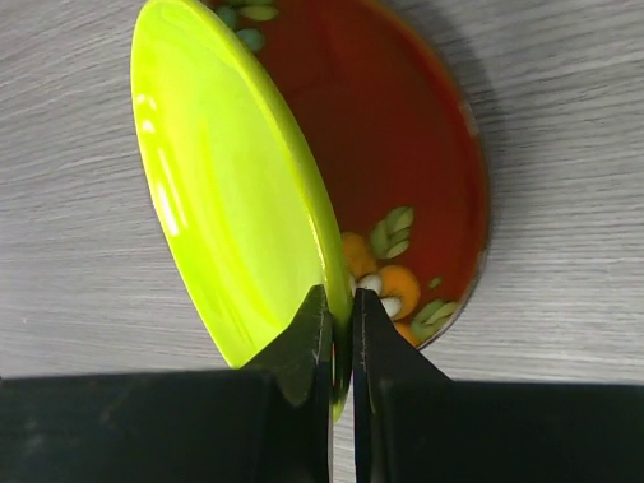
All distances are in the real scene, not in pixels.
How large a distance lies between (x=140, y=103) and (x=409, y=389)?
191mm

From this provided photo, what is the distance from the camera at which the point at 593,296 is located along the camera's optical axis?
6.72 inches

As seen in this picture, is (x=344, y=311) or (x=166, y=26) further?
(x=166, y=26)

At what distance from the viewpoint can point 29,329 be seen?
15.17 inches

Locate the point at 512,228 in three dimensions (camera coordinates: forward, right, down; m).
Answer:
(0.177, 0.069, -0.005)

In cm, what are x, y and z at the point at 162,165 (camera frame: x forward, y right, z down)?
(21.5, -6.7, -3.2)

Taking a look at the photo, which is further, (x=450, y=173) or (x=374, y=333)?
(x=450, y=173)

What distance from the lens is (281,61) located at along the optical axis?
0.160 meters

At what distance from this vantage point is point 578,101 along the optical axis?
152 millimetres

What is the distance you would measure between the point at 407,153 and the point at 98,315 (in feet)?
0.845

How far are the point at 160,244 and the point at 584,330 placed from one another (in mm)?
212

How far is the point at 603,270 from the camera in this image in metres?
0.166

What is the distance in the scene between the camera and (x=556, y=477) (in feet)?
0.097

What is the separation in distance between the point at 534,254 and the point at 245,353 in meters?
0.127

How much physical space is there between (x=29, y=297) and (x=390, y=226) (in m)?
0.315

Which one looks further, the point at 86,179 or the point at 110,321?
the point at 110,321

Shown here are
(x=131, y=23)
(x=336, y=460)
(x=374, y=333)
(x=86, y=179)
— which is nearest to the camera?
(x=374, y=333)

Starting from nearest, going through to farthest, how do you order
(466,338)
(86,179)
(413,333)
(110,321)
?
(413,333) < (466,338) < (86,179) < (110,321)

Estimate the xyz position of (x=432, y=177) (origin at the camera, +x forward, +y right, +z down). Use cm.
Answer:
(15.6, 3.5, -2.0)

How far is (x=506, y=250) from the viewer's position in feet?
0.594

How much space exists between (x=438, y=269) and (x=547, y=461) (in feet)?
0.448

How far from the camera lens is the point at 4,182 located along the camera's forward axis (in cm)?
33.2

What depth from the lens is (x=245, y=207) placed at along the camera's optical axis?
0.200m
